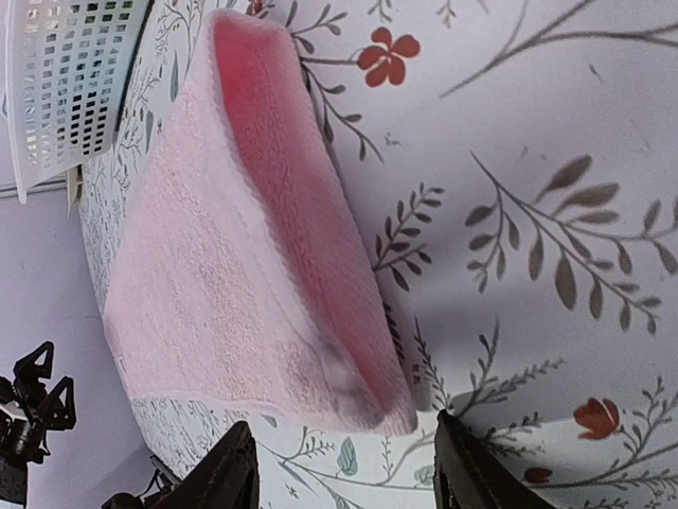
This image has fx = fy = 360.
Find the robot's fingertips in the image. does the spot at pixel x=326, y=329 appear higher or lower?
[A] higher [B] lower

A

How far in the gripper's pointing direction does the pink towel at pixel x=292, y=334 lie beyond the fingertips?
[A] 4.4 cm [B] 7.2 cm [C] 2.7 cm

C

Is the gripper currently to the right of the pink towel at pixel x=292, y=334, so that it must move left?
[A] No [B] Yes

B

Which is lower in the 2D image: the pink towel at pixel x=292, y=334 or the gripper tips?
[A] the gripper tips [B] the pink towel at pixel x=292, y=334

A

